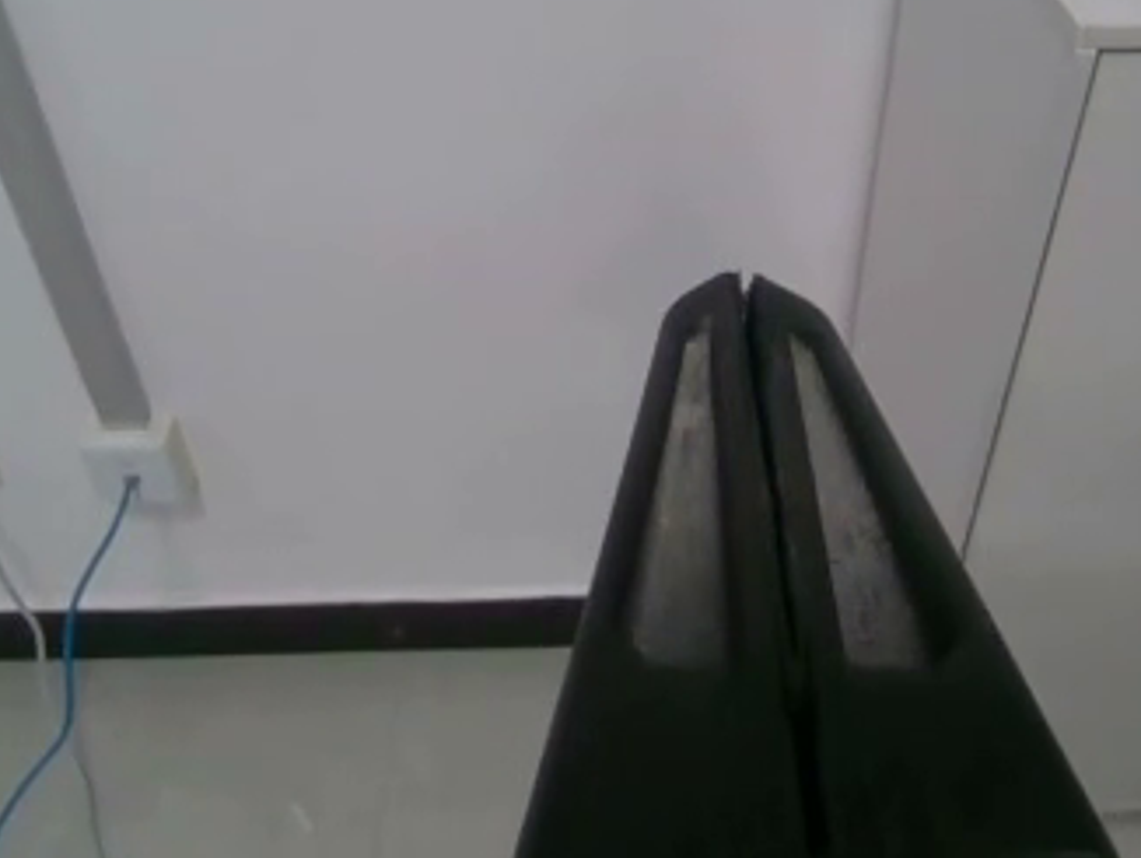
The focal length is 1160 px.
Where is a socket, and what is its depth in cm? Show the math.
Position in the image: (131, 453)
Edges: (96, 480), (188, 459)
Size in pixels = √((188 − 96)² + (480 − 459)²) = 94 px
Real size ≈ 7.9 cm
Distance = focal length × real size ÷ size in pixels = 1160 × 7.9 ÷ 94 = 97.5 cm
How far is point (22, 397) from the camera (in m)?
0.913
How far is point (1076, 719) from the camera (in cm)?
79.1
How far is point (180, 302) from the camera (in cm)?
85.6
